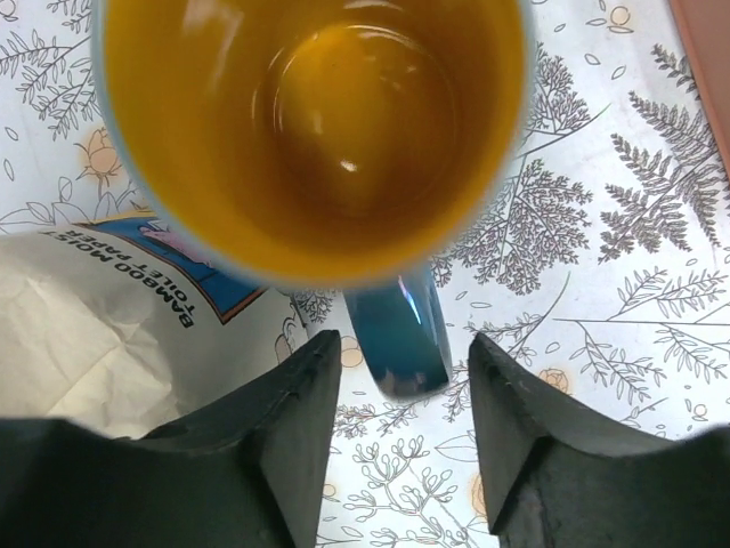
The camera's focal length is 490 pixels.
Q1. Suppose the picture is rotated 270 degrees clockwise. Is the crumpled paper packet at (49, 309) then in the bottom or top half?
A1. bottom

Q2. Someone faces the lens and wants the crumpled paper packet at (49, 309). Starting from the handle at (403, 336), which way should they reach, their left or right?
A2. right

